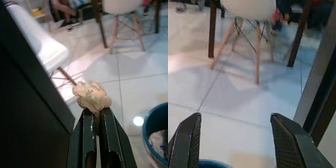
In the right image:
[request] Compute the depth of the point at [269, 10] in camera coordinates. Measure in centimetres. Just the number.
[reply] 132.8
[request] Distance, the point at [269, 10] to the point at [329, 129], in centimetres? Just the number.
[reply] 99.0
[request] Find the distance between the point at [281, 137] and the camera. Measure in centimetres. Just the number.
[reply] 9.7
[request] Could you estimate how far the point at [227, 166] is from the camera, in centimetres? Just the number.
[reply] 64.5
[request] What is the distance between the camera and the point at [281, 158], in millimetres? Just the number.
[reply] 96
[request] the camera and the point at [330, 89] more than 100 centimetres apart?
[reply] No.
